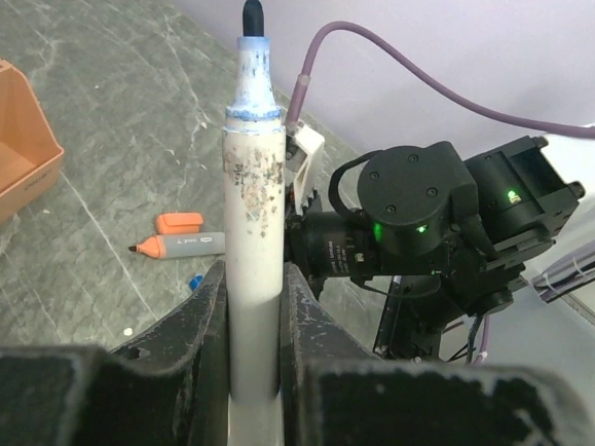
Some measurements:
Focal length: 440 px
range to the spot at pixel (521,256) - 0.334 m
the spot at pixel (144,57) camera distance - 0.583 m
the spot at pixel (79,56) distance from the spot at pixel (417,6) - 0.466 m
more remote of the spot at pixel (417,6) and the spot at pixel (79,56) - The spot at pixel (417,6)
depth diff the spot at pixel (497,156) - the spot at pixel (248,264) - 0.228 m
